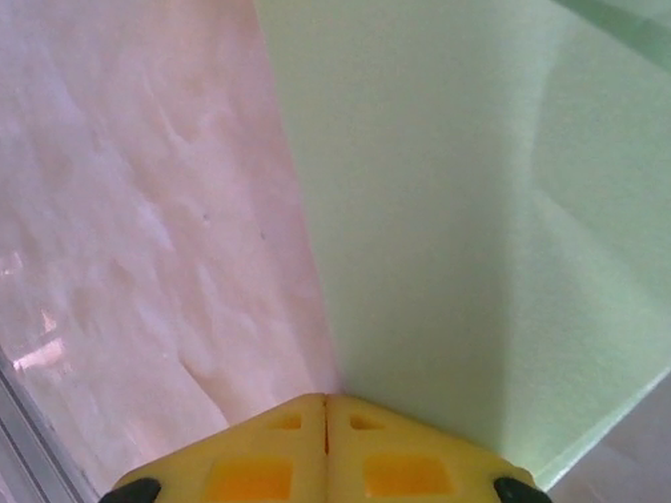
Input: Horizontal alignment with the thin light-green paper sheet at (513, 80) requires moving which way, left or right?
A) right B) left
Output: A
